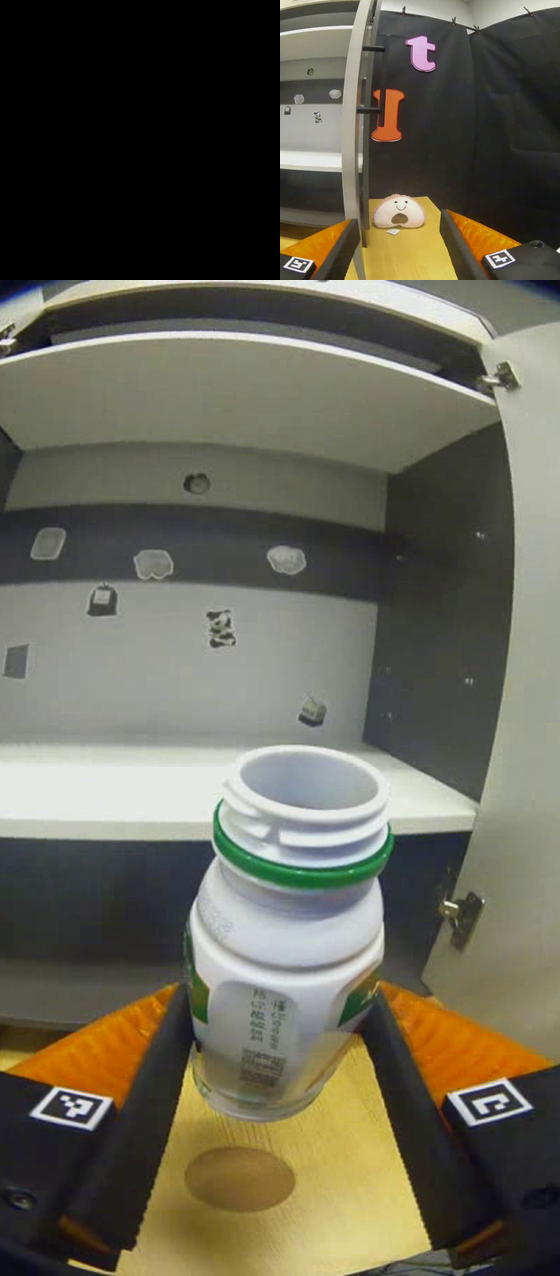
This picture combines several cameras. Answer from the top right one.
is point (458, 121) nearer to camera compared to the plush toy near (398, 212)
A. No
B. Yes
A
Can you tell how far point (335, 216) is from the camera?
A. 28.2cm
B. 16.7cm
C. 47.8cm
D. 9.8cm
C
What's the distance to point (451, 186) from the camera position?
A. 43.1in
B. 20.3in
A
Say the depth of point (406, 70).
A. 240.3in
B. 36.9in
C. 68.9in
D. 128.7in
B
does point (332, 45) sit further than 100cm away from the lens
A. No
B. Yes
A
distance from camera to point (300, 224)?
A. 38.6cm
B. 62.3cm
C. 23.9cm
A
